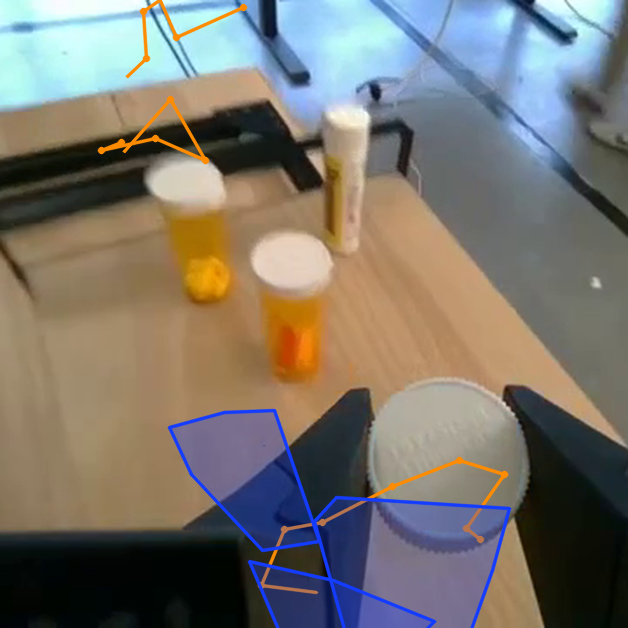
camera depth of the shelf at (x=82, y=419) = 212 millimetres.
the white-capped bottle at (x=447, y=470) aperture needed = 25 millimetres.
